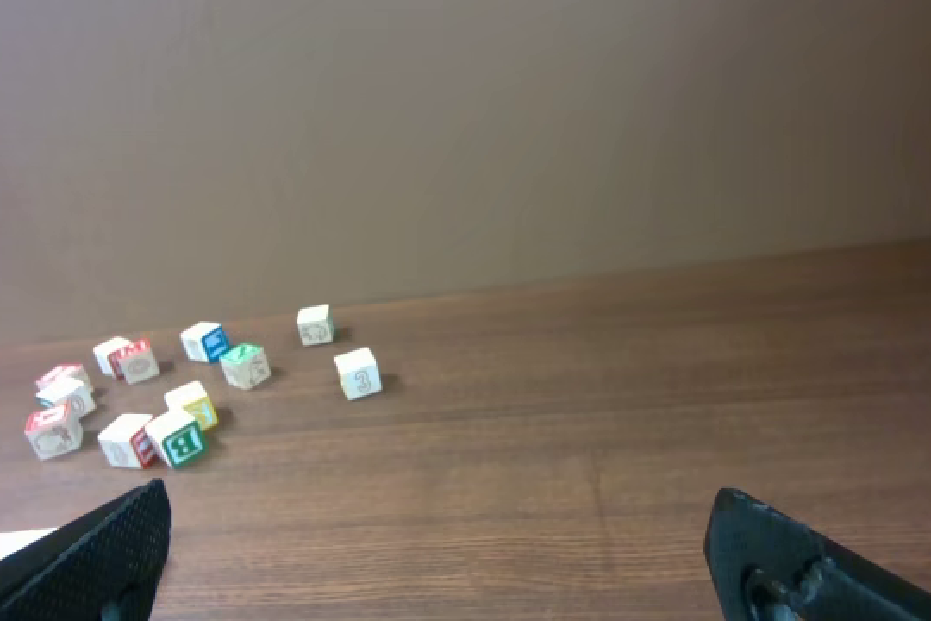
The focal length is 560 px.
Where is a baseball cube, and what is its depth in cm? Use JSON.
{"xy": [123, 439], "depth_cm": 41.3}
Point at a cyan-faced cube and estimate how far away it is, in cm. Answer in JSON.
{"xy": [245, 368], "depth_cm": 50.9}
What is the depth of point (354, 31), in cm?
53.2
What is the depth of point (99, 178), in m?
0.60
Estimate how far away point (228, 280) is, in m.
0.65
